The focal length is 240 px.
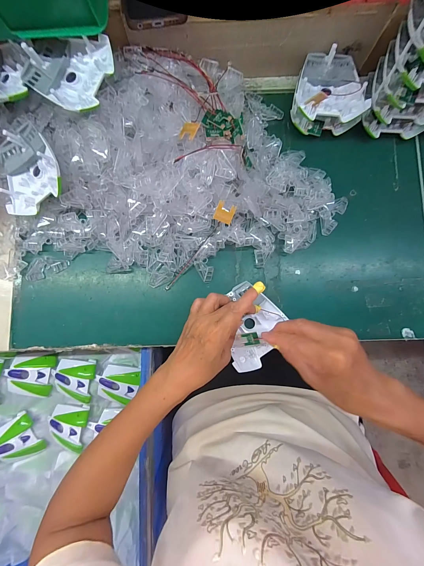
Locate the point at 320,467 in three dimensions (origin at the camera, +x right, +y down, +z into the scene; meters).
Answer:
(0.123, 0.210, 0.271)

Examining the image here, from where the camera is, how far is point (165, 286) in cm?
36.2

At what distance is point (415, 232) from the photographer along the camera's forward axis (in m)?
0.37

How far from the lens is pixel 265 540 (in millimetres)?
199

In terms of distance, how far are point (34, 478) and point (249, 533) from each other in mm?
544

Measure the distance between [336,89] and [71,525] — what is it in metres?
0.66

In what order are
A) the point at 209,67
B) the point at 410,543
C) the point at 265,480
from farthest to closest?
1. the point at 209,67
2. the point at 265,480
3. the point at 410,543

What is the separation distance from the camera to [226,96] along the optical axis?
1.160 feet

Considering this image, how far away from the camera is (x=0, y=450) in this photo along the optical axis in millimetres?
500

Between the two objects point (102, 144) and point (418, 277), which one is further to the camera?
point (418, 277)

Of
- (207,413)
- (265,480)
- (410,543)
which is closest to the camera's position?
(410,543)

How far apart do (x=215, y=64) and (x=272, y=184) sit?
0.642 feet

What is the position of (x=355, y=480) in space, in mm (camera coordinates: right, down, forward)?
(152, 209, 252)

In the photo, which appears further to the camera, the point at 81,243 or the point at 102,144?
the point at 81,243

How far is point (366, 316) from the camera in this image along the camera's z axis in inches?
14.14

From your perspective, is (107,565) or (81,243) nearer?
(107,565)

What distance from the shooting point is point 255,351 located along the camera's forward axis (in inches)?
13.35

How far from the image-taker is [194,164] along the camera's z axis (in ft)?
1.02

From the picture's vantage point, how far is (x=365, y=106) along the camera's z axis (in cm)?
33.7

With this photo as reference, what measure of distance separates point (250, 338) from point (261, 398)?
0.19 m

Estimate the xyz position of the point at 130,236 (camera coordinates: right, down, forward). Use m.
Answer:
(-0.119, -0.068, 0.348)

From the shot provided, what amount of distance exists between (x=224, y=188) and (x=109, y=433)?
1.137 ft

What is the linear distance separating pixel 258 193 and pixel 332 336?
0.683 feet
